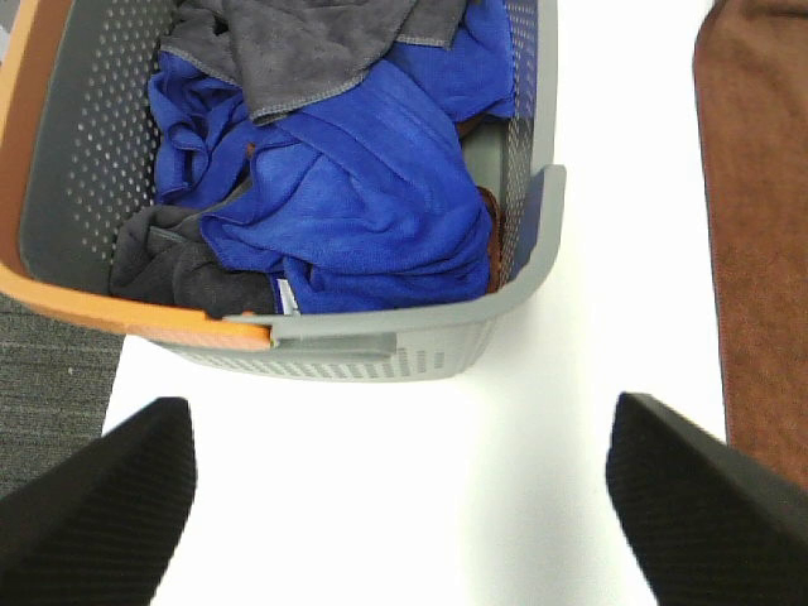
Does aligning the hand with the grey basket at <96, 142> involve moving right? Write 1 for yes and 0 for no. 0
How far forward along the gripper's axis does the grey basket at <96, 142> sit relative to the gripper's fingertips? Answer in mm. 276
